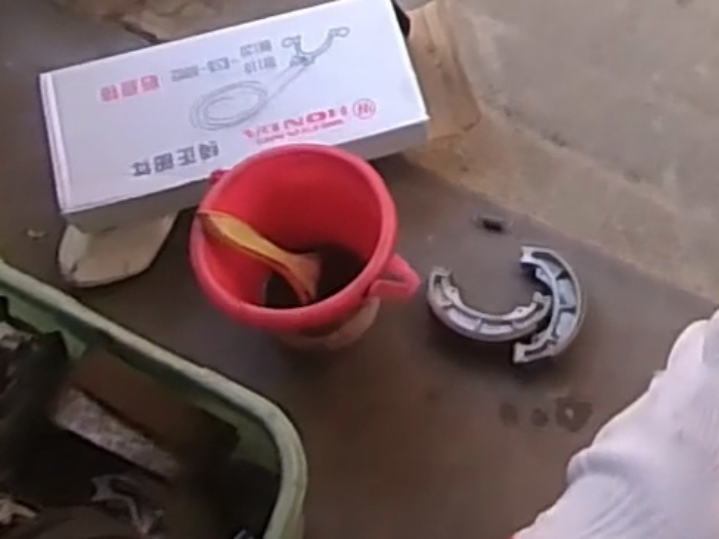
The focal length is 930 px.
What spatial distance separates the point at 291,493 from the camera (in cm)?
60.2

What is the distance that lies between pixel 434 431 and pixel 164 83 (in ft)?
1.245

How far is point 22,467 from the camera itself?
666 mm

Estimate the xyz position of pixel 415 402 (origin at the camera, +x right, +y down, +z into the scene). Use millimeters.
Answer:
(50, 108, 788)

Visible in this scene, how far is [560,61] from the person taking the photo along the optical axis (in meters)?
0.975

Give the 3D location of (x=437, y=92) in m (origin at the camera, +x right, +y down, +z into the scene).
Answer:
(0.077, -0.171, 0.880)

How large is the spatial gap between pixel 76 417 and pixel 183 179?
25.1cm

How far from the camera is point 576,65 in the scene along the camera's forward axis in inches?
38.06

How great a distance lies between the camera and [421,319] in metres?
0.820

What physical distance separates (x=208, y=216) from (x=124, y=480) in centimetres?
19.2

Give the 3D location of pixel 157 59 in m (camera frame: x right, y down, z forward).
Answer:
(-0.175, -0.189, 0.849)

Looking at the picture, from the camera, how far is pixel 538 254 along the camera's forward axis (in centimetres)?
81.0

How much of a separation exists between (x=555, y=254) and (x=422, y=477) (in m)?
0.219

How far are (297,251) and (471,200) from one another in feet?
0.592

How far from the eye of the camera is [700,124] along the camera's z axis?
904 mm

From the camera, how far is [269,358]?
81.1 centimetres

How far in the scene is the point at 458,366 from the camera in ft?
2.609

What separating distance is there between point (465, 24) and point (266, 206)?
37.3 centimetres
